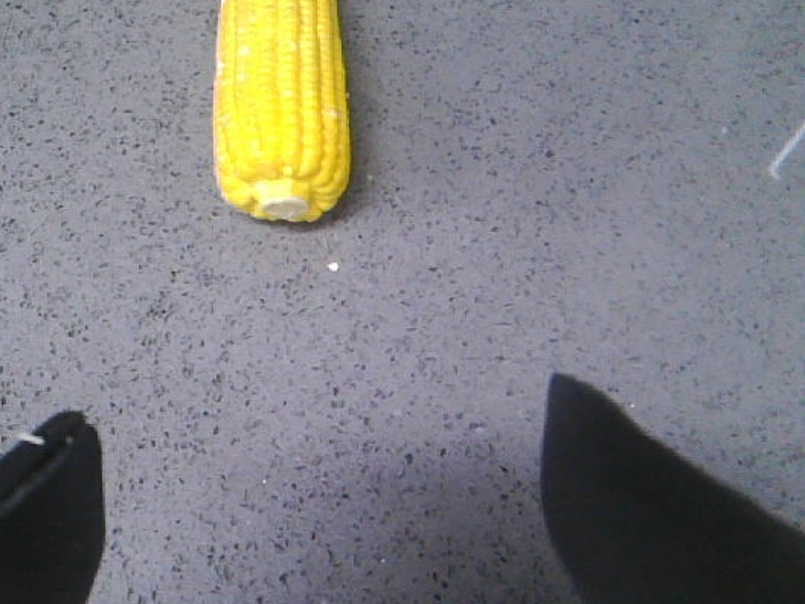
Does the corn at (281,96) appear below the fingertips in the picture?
No.
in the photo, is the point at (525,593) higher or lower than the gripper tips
Lower.
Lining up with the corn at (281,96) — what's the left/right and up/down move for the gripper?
0.015 m to the left; 0.030 m up.
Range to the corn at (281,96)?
Roughly 0.269 m.
